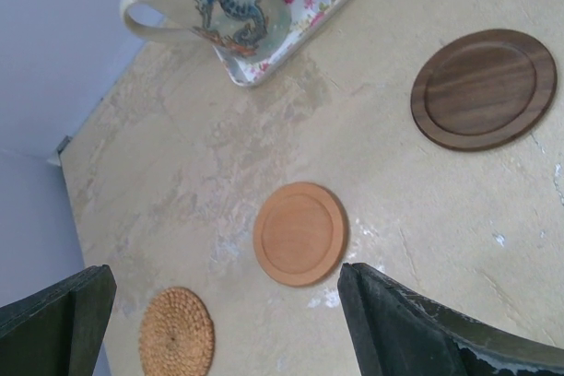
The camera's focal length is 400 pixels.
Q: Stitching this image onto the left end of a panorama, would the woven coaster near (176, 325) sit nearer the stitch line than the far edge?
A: No
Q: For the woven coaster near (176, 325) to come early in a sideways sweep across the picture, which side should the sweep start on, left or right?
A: Left
